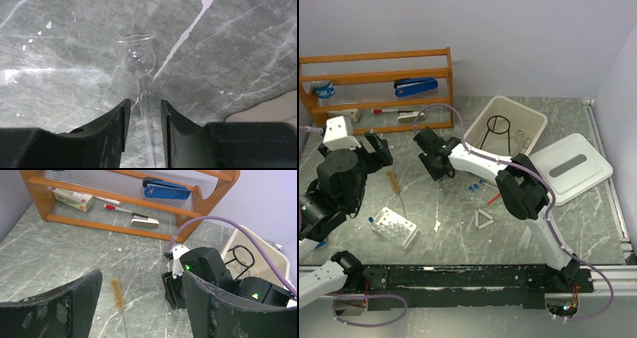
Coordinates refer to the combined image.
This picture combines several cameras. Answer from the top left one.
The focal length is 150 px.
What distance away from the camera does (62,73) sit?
0.140 metres

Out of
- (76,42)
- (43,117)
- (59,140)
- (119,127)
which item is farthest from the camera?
(43,117)

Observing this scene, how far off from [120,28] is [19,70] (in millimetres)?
99

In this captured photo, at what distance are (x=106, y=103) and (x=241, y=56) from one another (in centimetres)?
14.3

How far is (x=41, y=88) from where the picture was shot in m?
0.144

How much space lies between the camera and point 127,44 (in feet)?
0.445

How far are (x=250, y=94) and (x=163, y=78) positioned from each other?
9.9 cm

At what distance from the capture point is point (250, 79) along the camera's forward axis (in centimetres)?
15.8

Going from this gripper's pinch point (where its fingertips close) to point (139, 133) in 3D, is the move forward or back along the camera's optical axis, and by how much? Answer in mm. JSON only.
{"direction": "forward", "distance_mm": 22}

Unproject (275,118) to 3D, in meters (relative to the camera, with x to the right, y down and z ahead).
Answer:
(0.125, 0.036, 0.152)

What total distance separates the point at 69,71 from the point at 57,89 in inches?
0.88

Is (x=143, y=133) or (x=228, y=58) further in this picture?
(x=143, y=133)

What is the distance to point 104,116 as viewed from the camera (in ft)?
0.326

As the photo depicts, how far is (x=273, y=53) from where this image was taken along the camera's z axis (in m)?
0.150

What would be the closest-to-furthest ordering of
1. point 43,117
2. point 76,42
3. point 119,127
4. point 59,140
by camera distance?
point 59,140 → point 119,127 → point 76,42 → point 43,117

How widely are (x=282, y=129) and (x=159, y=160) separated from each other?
0.179 meters

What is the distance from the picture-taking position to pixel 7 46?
0.128m

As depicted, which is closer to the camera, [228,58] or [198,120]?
[228,58]

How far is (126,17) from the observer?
0.419ft

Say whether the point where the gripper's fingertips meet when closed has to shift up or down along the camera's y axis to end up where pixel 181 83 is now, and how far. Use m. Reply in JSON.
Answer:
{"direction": "up", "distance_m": 0.019}

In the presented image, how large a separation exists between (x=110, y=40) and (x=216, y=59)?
0.334ft

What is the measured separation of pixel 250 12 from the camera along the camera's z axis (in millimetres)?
134

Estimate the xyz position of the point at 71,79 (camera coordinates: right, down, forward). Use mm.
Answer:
(-76, -4, 143)

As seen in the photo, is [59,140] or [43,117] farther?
[43,117]

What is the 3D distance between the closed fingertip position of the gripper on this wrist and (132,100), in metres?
0.015

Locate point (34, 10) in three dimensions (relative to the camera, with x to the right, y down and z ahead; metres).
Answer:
(-0.094, -0.058, 0.120)

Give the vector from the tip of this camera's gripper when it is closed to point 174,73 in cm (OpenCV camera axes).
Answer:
(2.9, -2.8, 0.0)
